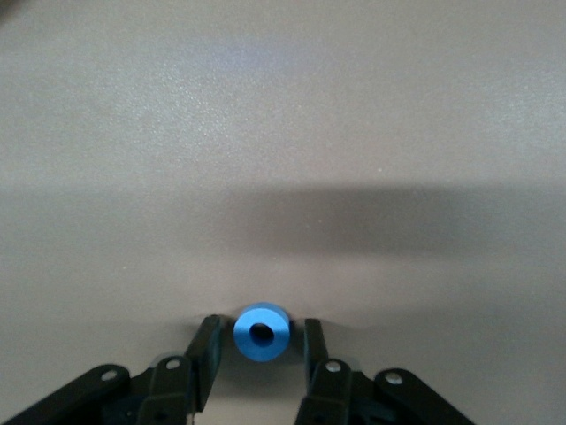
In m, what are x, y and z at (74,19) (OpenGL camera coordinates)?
(-0.090, 0.083, -0.145)

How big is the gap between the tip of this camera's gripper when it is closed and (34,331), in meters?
0.111

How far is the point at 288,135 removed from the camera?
5.74 inches

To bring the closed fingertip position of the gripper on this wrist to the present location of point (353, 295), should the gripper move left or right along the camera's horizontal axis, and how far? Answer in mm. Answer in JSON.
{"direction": "right", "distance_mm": 41}

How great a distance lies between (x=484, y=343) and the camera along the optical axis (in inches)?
6.00

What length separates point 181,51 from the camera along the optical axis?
144 millimetres

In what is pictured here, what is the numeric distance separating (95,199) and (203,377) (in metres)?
0.092

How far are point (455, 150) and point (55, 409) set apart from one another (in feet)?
0.542

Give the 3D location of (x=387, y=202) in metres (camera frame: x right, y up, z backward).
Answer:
(0.044, 0.005, -0.147)

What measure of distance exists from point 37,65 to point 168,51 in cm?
5.9

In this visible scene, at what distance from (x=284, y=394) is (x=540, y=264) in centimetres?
12.9

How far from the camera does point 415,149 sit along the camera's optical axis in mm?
143

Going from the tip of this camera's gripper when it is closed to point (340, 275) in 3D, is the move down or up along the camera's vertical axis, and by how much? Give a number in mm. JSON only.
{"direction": "up", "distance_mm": 32}

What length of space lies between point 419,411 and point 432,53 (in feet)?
0.426

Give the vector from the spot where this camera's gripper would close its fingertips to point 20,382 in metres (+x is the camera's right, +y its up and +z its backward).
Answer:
(-0.121, -0.024, -0.006)

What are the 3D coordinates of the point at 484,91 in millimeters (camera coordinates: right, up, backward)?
(81, 50, -139)

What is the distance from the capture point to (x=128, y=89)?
148mm

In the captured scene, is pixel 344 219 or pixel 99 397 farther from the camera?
pixel 344 219

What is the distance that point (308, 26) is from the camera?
0.140 metres

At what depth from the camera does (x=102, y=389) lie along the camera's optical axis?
103 millimetres

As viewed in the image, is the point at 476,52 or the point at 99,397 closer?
the point at 99,397

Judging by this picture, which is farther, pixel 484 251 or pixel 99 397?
pixel 484 251

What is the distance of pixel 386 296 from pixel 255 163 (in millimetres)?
82

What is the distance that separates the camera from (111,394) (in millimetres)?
103

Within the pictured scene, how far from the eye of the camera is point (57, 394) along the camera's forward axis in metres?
0.102
